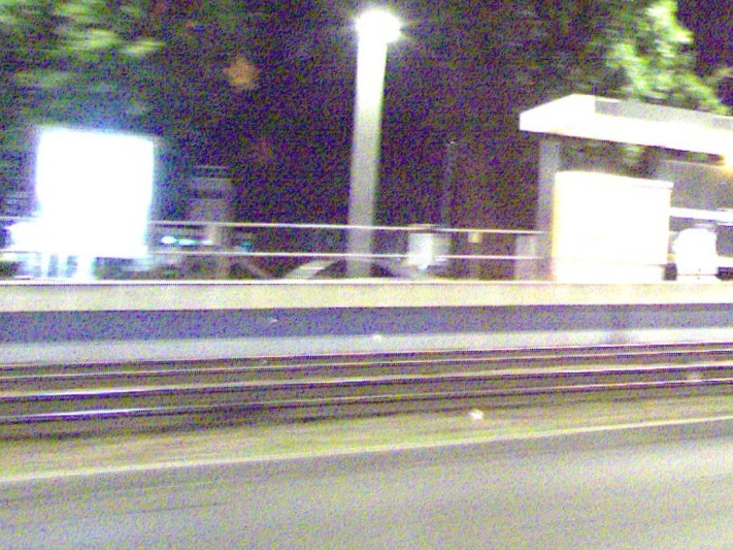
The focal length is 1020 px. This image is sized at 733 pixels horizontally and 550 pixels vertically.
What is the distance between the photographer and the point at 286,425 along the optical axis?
8496 millimetres

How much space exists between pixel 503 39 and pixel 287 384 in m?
19.0

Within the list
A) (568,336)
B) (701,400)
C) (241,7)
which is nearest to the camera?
(701,400)

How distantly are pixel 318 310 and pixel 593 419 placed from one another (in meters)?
9.11

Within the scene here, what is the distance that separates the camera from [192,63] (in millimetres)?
30415

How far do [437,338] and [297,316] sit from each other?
2.27 metres

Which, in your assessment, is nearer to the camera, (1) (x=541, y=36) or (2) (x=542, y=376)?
(2) (x=542, y=376)

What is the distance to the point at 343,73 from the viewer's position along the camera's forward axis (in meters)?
54.9

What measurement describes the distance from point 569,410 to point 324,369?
4213 millimetres

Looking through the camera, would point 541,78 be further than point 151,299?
Yes

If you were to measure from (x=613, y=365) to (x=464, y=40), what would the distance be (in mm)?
18258

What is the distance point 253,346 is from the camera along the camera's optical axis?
15925 millimetres

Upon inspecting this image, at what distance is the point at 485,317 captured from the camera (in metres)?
16.9

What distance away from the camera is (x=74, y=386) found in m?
10.5

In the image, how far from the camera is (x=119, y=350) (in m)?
15.5

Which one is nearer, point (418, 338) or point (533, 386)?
point (533, 386)

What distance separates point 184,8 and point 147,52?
3513 millimetres

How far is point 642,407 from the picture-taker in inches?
350

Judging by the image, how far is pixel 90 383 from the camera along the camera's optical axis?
416 inches

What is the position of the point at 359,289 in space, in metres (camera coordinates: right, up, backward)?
(-0.05, -0.21, -15.64)

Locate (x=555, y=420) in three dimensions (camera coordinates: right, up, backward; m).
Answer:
(1.51, -1.12, -8.06)

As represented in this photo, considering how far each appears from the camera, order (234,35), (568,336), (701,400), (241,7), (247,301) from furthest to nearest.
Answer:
(234,35) > (241,7) > (568,336) > (247,301) > (701,400)

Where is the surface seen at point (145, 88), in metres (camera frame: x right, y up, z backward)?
(-6.12, 5.22, -31.58)
